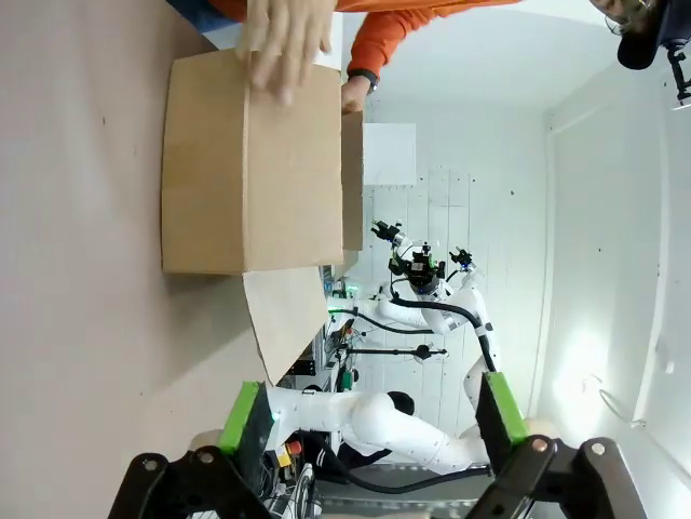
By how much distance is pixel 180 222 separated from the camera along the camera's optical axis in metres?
0.393

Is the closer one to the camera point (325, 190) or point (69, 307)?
point (69, 307)

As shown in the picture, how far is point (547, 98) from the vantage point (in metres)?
2.298

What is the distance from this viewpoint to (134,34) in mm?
310

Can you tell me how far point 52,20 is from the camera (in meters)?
0.201

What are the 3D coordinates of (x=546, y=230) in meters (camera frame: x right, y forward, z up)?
(1.481, 2.620, 0.254)

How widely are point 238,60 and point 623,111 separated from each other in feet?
6.685

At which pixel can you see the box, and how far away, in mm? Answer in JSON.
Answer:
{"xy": [249, 162], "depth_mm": 384}

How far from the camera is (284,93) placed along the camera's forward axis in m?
0.386

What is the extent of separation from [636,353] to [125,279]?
206.0 cm

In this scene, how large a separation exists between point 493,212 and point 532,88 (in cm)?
94.1

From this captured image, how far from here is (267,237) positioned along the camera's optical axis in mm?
410

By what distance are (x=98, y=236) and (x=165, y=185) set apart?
11.2cm

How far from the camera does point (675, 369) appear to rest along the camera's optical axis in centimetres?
119.4

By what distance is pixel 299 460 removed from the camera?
3.918 feet

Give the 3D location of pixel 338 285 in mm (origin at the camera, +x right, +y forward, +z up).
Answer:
(-40, 2262, -118)

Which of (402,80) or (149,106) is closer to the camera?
(149,106)

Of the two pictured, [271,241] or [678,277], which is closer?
[271,241]
